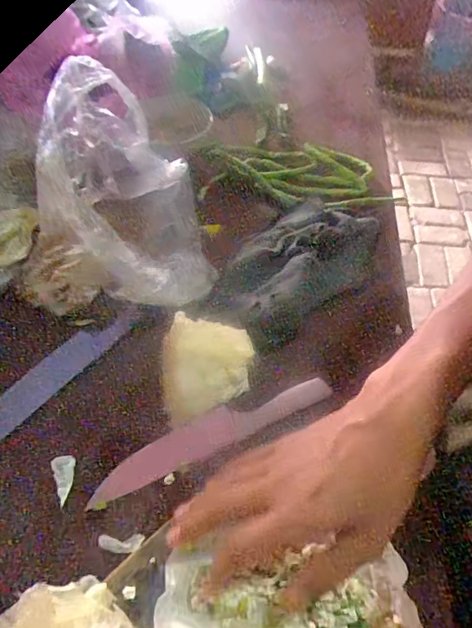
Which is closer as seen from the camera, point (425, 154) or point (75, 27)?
point (75, 27)

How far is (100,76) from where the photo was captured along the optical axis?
1.534 feet

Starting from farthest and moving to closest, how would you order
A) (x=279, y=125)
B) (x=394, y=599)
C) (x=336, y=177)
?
(x=279, y=125), (x=336, y=177), (x=394, y=599)

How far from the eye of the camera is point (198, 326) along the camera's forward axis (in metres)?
0.421

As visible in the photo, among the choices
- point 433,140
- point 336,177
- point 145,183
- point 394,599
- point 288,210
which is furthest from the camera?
point 433,140

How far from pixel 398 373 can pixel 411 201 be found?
1.893 metres

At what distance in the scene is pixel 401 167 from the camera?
2.159 metres

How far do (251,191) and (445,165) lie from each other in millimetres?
1913

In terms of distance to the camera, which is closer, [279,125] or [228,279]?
[228,279]

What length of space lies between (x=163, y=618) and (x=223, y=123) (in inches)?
23.69

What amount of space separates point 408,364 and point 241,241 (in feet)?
0.884

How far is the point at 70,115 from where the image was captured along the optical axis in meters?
0.461

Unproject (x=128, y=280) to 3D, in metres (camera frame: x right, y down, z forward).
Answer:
(-0.102, -0.032, 0.446)

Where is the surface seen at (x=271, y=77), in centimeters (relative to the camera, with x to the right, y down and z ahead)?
(5.9, -39.5, 78.1)

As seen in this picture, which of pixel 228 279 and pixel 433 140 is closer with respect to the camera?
pixel 228 279

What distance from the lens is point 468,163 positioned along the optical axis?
81.45 inches

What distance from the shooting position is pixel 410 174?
6.979 feet

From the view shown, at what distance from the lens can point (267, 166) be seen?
0.635 m

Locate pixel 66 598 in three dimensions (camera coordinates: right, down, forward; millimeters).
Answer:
(-110, 184, 304)

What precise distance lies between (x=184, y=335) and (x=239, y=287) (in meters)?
0.110

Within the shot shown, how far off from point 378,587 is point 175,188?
16.26 inches

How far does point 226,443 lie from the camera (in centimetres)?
40.8

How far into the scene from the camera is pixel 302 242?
51.1 centimetres
